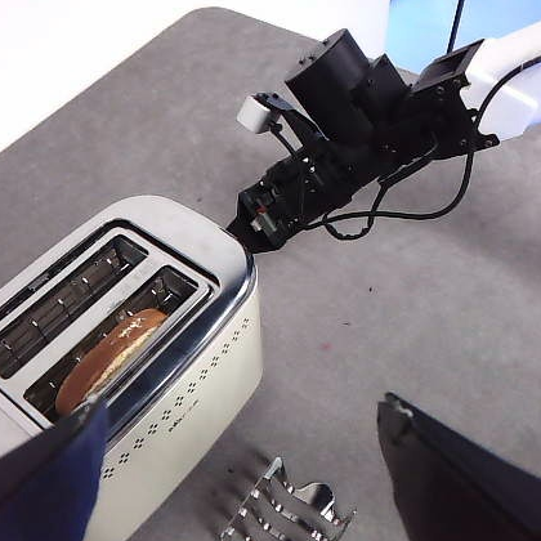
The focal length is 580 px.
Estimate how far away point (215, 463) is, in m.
0.542
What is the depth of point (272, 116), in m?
0.511
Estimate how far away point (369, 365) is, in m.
0.591
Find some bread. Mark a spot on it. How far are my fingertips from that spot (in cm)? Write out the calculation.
Where the fingertips would meet: pixel (243, 415), depth ~ 13.3 cm
Bread: pixel (126, 338), depth ~ 41.3 cm
Ahead = object depth - fingertip depth = 41.3 - 13.3 = 28.0 cm
Right of the fingertips ~ -8.3 cm
Down from the fingertips ~ 0.2 cm
Distance = sqrt(ahead**2 + right**2 + down**2) = sqrt(28.0**2 + (-8.3)**2 + 0.2**2) = 29.2 cm
